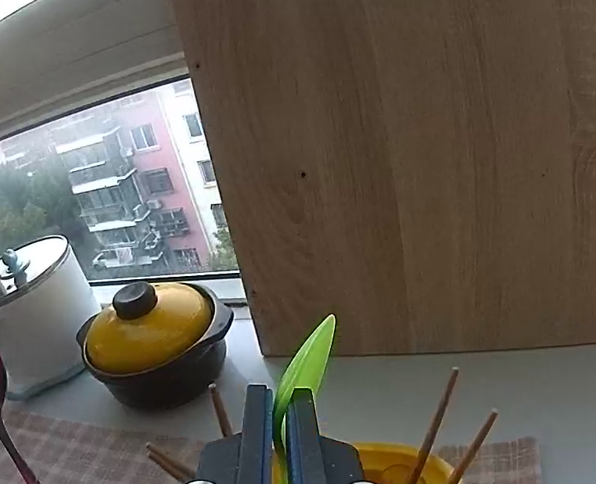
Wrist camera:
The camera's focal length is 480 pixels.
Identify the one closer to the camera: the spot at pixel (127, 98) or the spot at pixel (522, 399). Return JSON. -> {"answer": "spot at pixel (522, 399)"}
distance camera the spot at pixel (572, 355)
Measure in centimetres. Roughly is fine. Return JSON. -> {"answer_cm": 42}
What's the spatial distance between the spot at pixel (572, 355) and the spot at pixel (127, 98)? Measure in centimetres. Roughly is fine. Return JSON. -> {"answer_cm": 59}
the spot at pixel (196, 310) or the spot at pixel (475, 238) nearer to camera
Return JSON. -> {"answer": "spot at pixel (475, 238)"}
